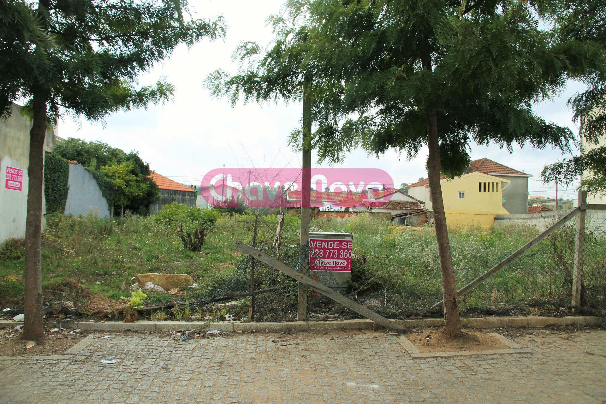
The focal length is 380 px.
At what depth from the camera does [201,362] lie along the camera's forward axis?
13.8ft

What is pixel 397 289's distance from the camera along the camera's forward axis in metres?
6.59

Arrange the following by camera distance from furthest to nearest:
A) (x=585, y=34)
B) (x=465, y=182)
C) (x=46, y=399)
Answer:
(x=465, y=182)
(x=585, y=34)
(x=46, y=399)

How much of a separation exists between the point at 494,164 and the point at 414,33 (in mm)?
40792

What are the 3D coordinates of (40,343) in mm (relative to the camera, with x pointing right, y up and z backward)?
(-3119, -1678, -4527)

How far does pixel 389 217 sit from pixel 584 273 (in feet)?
91.0

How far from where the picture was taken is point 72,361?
414 cm

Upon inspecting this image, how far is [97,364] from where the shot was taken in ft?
13.5

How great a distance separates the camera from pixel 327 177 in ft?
33.4

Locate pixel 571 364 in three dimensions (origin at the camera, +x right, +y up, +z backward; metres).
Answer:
(2.97, -1.80, -4.23)

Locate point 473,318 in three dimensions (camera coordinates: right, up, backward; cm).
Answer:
(246, -169, -549)

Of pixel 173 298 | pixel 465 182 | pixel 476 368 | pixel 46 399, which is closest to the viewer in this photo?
pixel 46 399

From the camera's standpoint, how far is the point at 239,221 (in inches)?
675

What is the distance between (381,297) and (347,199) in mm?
29894

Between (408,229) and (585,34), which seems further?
(408,229)

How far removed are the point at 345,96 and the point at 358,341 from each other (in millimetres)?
3082

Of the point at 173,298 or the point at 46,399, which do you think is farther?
the point at 173,298

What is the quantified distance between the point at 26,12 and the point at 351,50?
330 cm

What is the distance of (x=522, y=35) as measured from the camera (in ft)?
12.3

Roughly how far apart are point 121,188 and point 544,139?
22.5 metres

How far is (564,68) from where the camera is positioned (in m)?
3.98

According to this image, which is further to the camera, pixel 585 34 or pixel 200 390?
pixel 585 34

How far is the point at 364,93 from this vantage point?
4.22 meters
